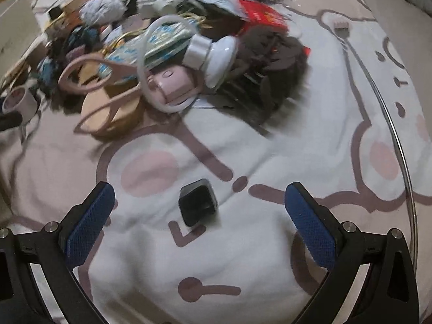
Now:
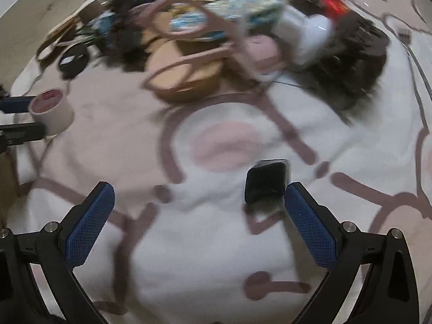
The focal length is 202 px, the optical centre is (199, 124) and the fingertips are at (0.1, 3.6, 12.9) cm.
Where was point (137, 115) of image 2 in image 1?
[79, 153]
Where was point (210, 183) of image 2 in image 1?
[139, 207]
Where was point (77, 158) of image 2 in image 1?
[38, 195]
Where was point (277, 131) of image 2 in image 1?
[192, 155]
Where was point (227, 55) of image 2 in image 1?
[141, 93]
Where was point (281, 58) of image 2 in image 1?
[194, 85]
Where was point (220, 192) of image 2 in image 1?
[147, 213]
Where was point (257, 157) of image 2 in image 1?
[176, 180]
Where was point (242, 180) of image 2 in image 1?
[164, 202]
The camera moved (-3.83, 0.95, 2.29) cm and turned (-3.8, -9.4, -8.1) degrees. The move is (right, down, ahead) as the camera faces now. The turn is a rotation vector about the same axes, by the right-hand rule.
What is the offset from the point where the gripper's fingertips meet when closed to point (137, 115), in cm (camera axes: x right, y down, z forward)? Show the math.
Match in image 1: (79, 153)
Lens distortion: too large to triangulate
Depth ≈ 17.4 cm
Right of the camera ≈ -5.6 cm
Down from the camera ≈ -0.9 cm
Offset = (right, down, depth) − fingertips = (-5.6, -0.9, 17.4) − (0.1, 3.6, 12.9) = (-5.7, -4.5, 4.5) cm
Between the fingers? no
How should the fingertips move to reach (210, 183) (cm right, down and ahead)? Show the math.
Match in image 1: (139, 207)
Lens distortion: too large to triangulate
Depth ≈ 13.0 cm
Right of the camera = (x − centre x) × depth / focal length = (210 − 199) × 13.0 / 202 = 0.7 cm
Down from the camera = (y − centre y) × depth / focal length = (183 − 124) × 13.0 / 202 = 3.8 cm
Offset = (right, down, depth) − fingertips = (0.7, 3.8, 13.0) − (0.1, 3.6, 12.9) = (0.6, 0.2, 0.1) cm
Between the fingers? yes
